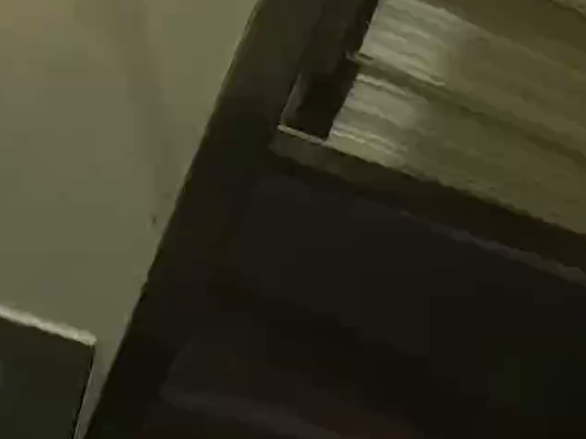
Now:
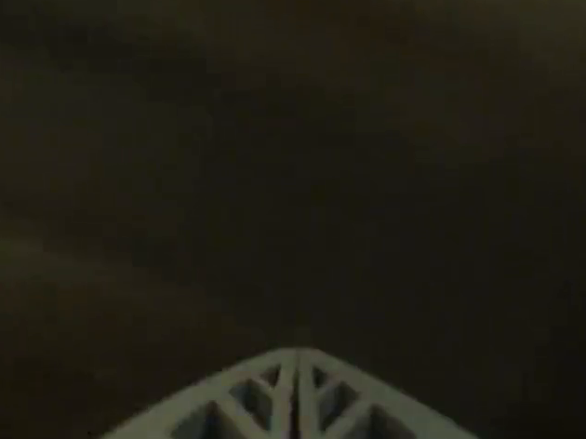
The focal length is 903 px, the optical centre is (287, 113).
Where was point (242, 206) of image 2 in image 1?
out of view
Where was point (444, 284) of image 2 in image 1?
out of view
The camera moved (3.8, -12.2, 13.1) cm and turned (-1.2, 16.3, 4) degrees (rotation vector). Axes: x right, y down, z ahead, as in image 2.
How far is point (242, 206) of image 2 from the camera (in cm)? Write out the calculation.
In image 1: out of view, so can't triangulate
Depth by eye ≈ 19.9 cm
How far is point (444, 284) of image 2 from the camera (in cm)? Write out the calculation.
In image 1: out of view, so can't triangulate
Depth by eye ≈ 22.7 cm
